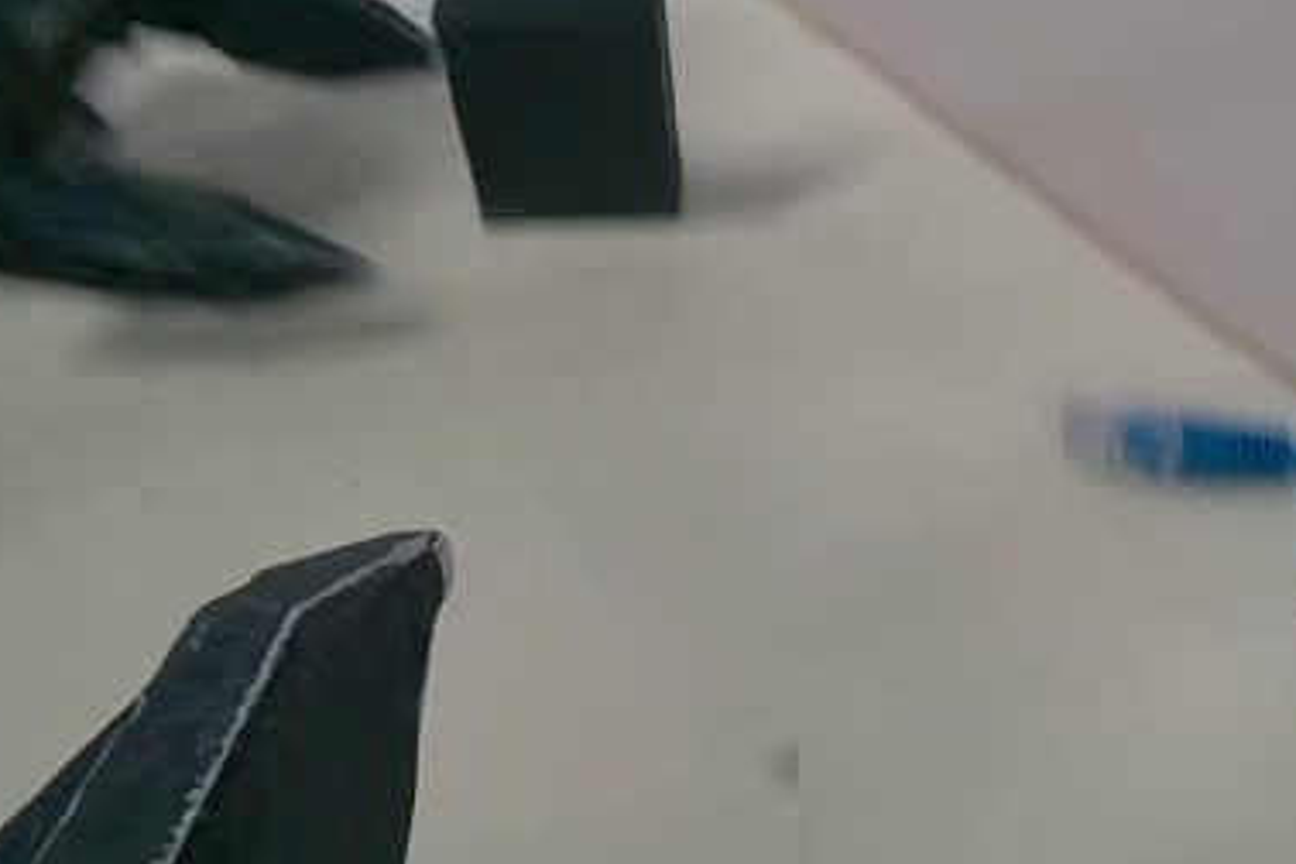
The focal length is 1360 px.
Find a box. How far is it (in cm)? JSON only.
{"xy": [560, 84], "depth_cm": 26.3}
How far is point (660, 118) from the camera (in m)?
0.271
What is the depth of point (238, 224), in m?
0.257
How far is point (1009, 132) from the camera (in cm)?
31.4
